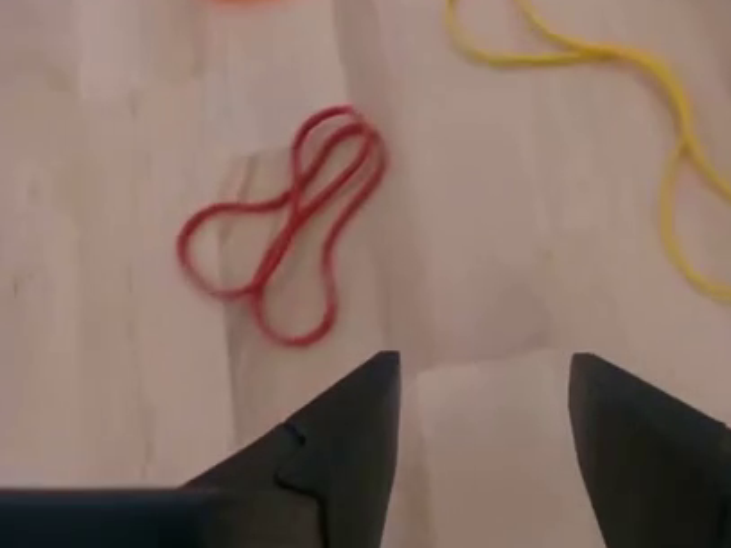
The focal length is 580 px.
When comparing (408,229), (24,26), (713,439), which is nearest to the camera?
(713,439)

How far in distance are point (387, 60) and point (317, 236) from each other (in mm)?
65

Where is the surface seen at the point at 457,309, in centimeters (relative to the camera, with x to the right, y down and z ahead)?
(2.7, 1.0, 16.6)

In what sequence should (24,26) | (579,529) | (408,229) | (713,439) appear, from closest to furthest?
(713,439), (579,529), (408,229), (24,26)

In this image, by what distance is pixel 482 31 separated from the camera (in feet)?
0.623

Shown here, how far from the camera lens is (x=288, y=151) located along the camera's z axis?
19.1cm

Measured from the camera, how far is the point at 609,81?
0.176 meters

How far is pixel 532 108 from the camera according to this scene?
0.587 feet

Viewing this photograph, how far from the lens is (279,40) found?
0.670 ft

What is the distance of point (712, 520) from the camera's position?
0.187ft

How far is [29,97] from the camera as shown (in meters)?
0.217

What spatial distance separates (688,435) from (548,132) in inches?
5.03

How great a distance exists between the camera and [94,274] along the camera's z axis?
192 mm

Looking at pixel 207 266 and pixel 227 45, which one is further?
pixel 227 45

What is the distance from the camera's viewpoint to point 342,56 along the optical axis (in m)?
0.198

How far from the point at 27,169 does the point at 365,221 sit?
117mm

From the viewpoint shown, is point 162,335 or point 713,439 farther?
point 162,335

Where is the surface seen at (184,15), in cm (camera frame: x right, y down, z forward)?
(-6.3, -9.2, 21.5)

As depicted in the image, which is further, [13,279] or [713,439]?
[13,279]

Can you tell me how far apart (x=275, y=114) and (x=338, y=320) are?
0.073m

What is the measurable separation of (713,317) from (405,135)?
106mm

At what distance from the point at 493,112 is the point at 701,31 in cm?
7.3

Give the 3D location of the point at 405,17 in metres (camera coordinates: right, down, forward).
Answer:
(0.014, -0.087, 0.197)
